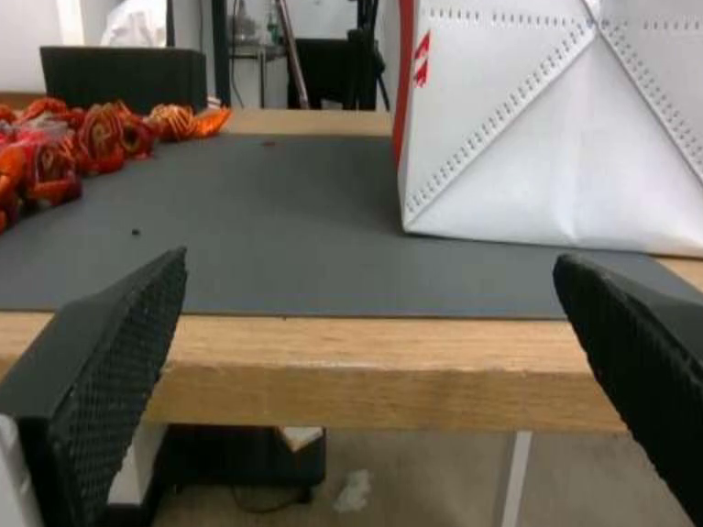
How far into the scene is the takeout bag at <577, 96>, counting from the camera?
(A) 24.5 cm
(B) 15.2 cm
A
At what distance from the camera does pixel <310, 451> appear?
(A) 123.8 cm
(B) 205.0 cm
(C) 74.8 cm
A
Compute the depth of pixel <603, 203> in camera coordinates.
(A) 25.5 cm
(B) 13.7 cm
A
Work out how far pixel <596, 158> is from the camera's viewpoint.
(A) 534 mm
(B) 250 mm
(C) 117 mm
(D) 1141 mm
B
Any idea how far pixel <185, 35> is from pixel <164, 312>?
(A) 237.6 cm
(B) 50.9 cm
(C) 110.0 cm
C
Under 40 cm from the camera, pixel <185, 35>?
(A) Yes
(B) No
B
